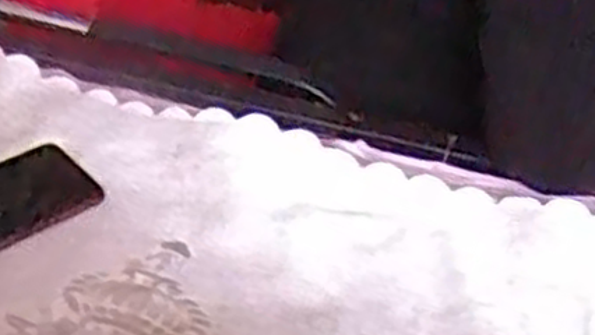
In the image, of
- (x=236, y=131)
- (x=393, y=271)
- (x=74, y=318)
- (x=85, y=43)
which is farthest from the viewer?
(x=85, y=43)

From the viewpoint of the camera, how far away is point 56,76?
2.909 ft

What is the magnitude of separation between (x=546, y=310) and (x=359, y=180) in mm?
182

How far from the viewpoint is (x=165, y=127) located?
83.8 cm

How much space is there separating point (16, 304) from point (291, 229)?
21.1cm

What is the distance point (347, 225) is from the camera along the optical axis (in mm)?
765

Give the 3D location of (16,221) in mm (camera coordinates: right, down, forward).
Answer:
(-208, 40, 735)

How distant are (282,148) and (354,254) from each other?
0.12 meters

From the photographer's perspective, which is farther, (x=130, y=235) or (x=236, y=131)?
(x=236, y=131)

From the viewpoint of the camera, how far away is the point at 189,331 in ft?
2.18

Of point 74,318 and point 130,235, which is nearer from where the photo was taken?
point 74,318

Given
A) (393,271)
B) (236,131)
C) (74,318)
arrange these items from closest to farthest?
1. (74,318)
2. (393,271)
3. (236,131)

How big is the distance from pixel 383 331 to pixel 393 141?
0.875 ft

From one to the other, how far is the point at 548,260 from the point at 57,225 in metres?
0.36

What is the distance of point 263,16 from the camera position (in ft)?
5.11

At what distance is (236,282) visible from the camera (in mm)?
713

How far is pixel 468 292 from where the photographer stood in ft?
2.36

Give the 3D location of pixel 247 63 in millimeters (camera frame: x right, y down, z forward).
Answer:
(-51, -108, 1047)

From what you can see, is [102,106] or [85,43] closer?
[102,106]

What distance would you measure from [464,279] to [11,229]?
0.33 m

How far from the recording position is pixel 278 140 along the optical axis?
0.81 m

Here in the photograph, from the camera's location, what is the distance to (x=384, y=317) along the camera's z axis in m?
0.70

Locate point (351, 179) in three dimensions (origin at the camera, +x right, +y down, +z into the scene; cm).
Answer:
(4.3, 0.9, 80.1)
